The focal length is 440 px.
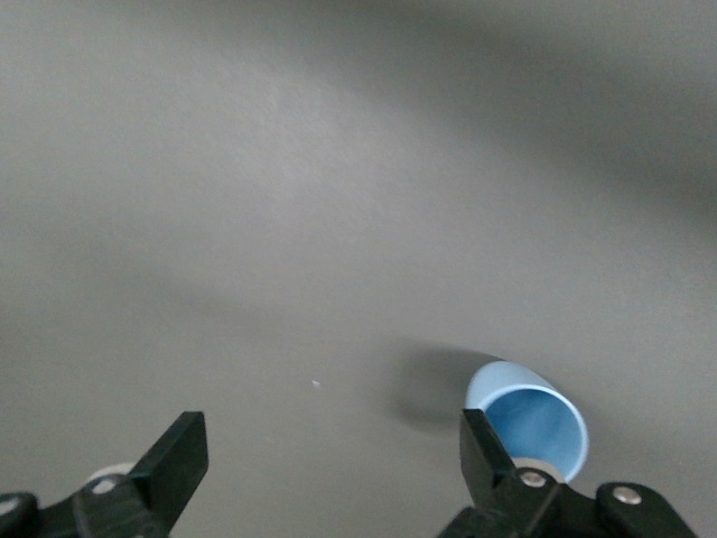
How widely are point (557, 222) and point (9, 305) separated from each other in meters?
0.56

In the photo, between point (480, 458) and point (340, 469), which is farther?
point (340, 469)

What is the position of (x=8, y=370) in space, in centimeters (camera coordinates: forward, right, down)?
(46.6, -38.2, 10.4)

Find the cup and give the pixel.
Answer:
(527,420)

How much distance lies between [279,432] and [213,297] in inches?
5.82

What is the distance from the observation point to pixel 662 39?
0.36 metres

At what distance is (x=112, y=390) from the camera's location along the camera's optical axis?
1.479ft

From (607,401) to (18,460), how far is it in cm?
60.6

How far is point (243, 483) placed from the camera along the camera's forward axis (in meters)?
0.44

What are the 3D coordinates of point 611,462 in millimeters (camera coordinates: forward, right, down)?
(384, 223, 168)

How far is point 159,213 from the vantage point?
1.412 ft

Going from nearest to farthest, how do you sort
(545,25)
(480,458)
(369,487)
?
(480,458), (545,25), (369,487)

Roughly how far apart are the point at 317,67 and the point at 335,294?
211 millimetres

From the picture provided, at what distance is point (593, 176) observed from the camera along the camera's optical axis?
0.37 m

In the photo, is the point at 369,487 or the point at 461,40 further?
the point at 369,487

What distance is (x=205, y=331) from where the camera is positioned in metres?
0.43

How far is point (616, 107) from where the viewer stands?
0.37 m

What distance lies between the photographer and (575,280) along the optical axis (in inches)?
14.96
